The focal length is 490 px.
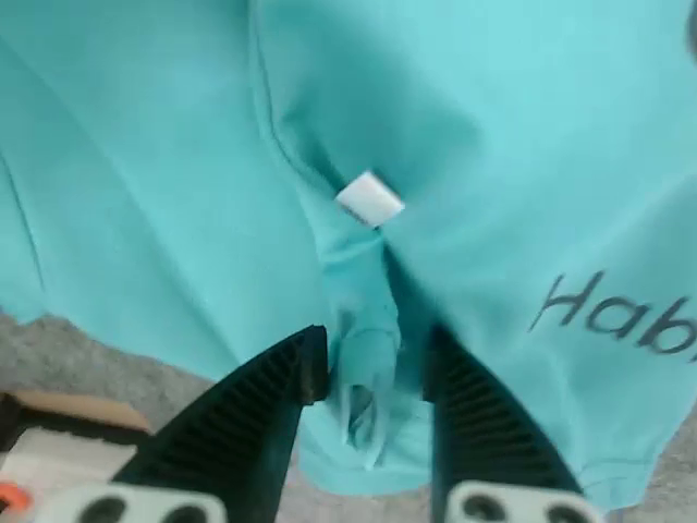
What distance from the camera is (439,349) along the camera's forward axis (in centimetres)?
12.0

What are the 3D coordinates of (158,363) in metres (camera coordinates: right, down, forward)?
(-0.077, 0.039, 0.188)

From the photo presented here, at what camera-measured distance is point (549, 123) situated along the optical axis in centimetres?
10.9

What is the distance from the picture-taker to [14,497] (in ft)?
0.751

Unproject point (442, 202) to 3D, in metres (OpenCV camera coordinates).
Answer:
(0.020, -0.014, 0.118)

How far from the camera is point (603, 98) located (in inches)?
4.18

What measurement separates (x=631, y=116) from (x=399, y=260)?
6.1 cm

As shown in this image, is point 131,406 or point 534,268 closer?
point 534,268

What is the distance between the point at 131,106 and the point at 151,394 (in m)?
0.126

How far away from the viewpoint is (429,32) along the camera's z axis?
0.100 meters

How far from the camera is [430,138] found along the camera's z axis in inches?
4.37

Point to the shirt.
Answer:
(457, 131)

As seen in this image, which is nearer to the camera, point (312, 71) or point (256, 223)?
point (312, 71)

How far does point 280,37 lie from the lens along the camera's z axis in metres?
0.105

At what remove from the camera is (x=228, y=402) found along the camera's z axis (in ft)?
0.323

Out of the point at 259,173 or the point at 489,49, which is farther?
the point at 259,173

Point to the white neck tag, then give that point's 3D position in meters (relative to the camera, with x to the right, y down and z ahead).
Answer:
(370, 198), at (0.003, -0.015, 0.120)

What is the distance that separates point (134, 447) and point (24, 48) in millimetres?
176

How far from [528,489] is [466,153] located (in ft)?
0.228
